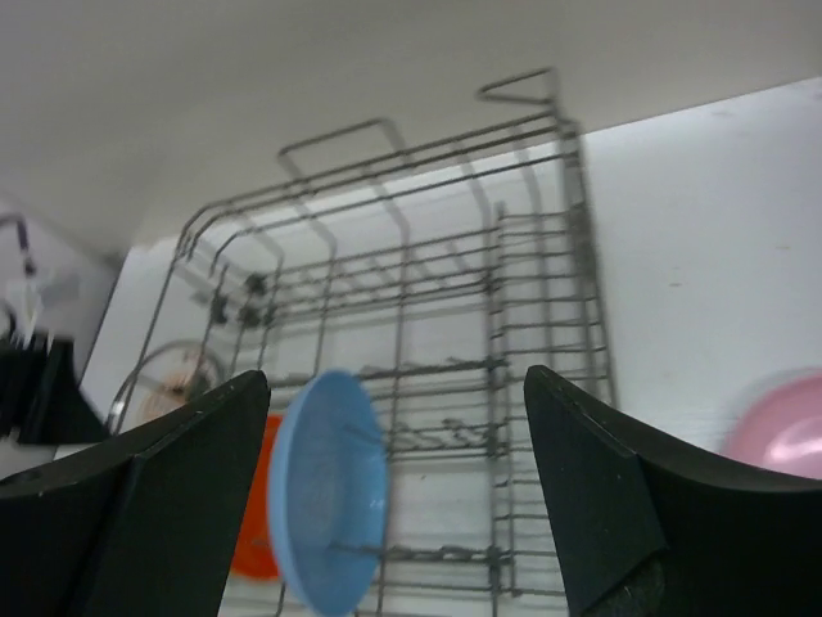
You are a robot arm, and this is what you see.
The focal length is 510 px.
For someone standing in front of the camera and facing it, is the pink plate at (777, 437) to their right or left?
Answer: left
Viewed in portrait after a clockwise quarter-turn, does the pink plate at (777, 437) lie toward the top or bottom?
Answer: bottom
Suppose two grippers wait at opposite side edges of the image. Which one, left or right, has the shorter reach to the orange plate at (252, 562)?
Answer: left
